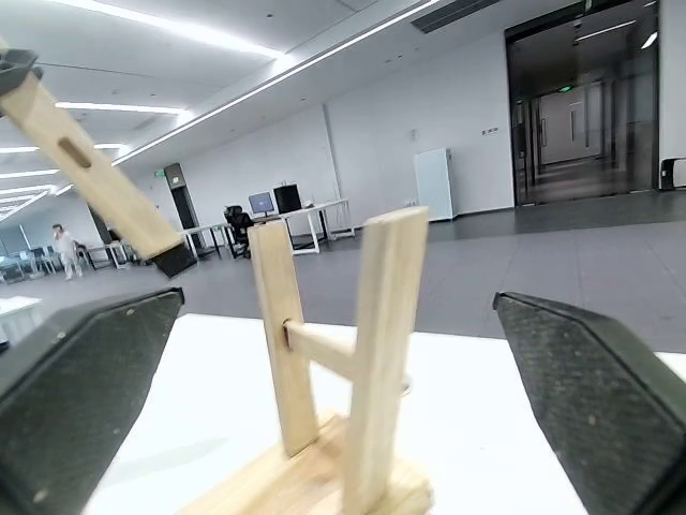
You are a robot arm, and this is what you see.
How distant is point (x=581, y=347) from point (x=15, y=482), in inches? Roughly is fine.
Approximately 4 in.
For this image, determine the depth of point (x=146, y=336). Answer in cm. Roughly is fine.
Approximately 8 cm.
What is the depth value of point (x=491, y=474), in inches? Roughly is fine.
Approximately 10 in.
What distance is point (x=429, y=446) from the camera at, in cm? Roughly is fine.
Approximately 30 cm.
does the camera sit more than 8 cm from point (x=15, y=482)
Nope.
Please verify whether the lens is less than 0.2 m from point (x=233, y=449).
Nope.
